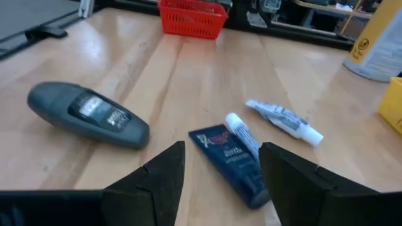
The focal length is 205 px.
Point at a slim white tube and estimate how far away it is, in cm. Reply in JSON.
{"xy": [284, 121], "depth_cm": 24.8}
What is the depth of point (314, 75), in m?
0.41
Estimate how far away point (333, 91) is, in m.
0.36
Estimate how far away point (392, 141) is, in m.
0.28
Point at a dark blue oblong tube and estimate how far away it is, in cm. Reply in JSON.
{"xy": [232, 164], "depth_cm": 17.7}
